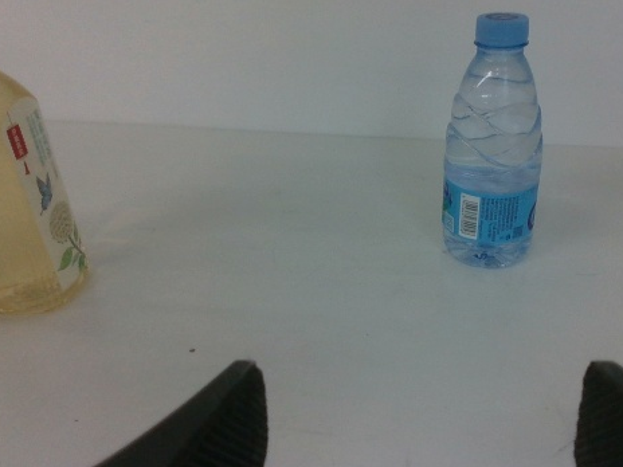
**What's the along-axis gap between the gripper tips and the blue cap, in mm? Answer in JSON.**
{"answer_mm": 268}

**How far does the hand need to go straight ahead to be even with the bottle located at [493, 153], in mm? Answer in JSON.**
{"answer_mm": 275}

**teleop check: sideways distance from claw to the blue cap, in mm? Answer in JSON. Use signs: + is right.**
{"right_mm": 55}

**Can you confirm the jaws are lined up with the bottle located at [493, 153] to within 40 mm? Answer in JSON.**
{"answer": false}

